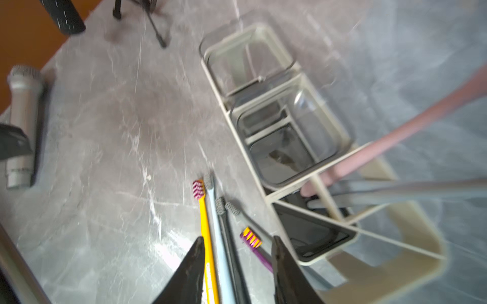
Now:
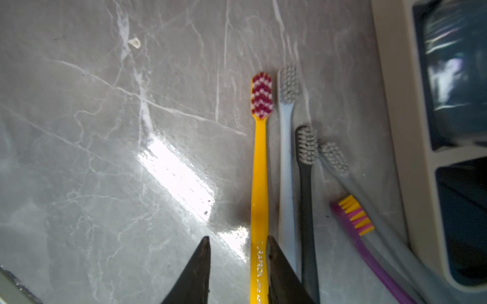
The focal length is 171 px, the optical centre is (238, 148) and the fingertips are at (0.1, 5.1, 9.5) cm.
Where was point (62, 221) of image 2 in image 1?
[106, 279]
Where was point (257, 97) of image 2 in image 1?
[195, 190]
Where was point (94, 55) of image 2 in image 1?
[132, 186]
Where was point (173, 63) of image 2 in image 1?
[164, 182]
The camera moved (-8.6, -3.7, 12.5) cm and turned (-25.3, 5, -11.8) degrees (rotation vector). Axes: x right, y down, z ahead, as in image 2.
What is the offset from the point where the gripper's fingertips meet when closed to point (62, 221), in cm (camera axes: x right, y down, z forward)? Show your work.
Same point in image 1: (106, 279)
Lens distortion: small, but non-square pixels can throw off triangulation
Depth ≈ 12.8 cm
Right of the camera ≈ -13.2 cm
Down from the camera ≈ 5.1 cm
From the fingertips = (right, down, depth) − fingertips = (-13.2, 5.1, 12.8) − (0.1, 5.1, 9.5) = (-13.3, 0.0, 3.3) cm
Would closing now pinch that exact spot? no
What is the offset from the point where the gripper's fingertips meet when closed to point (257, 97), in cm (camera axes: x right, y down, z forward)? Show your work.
Same point in image 1: (195, 190)
Lens distortion: small
Without the rotation = (195, 190) rotated by (25.3, -5, 11.8) degrees = (178, 102)
Parallax in x = 178 − 257 = -79 px
Pixels from centre = 178 − 238 = -60 px
Depth = (focal length × move right − pixels from centre × move ahead) ÷ parallax = (171 × (-8.6) − (-60) × 12.5) ÷ (-79) = (-1470.6 − (-750)) ÷ (-79) = -720.6 ÷ (-79) = 9.1 cm
Right of the camera = (x − centre x) × depth ÷ focal length = (257 − 238) × 9.1 ÷ 171 = 1.0 cm
Down from the camera = (y − centre y) × depth ÷ focal length = (97 − 148) × 9.1 ÷ 171 = -2.7 cm
From the fingertips = (right, down, depth) − fingertips = (1.0, -2.7, 9.1) − (0.1, 5.1, 9.5) = (0.9, -7.8, -0.4) cm
Would closing now pinch that exact spot? no
